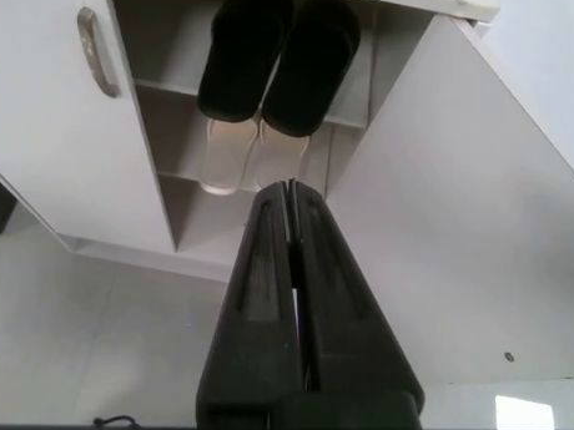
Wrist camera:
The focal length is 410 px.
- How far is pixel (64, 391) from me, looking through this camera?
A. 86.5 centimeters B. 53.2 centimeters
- A
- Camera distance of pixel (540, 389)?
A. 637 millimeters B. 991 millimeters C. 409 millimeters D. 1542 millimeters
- B
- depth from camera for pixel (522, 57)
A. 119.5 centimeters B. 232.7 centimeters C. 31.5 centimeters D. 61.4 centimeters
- D
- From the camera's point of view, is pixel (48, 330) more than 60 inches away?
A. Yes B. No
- B
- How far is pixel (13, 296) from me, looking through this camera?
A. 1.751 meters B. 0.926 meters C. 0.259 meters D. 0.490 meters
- B
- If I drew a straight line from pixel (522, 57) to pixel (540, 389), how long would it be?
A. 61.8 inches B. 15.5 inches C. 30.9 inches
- C
